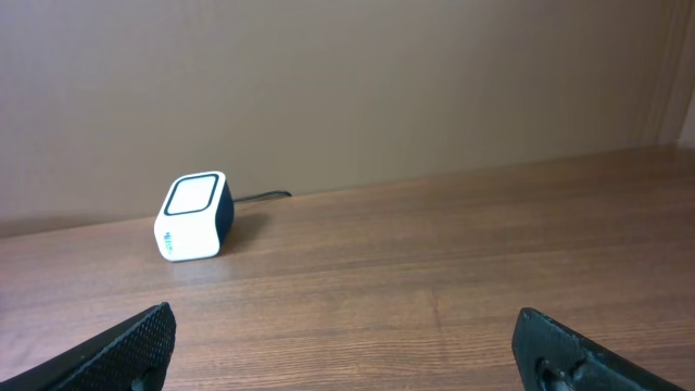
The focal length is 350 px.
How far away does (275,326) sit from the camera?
0.35 m

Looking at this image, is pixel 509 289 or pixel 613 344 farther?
pixel 509 289

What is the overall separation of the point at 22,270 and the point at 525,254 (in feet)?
2.38

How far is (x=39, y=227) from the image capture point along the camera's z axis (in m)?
0.69

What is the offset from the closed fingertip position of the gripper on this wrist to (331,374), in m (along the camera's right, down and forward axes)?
(-0.010, 0.115, 0.197)

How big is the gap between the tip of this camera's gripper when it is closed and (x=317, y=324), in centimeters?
26.9

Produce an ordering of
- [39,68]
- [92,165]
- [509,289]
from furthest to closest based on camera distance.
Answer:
[92,165] → [39,68] → [509,289]

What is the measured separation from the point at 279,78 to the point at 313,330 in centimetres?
38.7

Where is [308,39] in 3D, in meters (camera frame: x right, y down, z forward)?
(-0.053, -0.232, 0.528)

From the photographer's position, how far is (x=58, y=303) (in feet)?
1.48

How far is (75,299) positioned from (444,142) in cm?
58.3

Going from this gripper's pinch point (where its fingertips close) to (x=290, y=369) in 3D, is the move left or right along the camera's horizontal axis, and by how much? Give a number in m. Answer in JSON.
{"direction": "left", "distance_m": 0.046}

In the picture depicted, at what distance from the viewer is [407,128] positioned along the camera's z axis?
588mm

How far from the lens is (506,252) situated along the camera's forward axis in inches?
15.79

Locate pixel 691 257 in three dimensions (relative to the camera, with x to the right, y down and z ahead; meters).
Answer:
(0.345, 0.064, 0.348)

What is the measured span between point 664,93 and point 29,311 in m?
0.97

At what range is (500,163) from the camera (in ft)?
2.01

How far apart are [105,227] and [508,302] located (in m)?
0.68

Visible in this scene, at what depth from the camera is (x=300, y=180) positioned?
0.63 metres

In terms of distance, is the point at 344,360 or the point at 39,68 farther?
the point at 39,68

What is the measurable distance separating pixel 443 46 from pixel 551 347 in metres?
0.53

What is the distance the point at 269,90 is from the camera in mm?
563

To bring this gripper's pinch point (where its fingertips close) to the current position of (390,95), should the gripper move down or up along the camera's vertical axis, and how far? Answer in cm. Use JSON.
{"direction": "up", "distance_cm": 19.3}

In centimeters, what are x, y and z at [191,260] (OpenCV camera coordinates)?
(-21.6, 9.3, 49.6)

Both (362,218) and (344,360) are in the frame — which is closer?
(344,360)

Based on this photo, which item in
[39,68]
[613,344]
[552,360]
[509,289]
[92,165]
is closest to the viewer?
[552,360]

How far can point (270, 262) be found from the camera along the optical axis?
1.503 feet
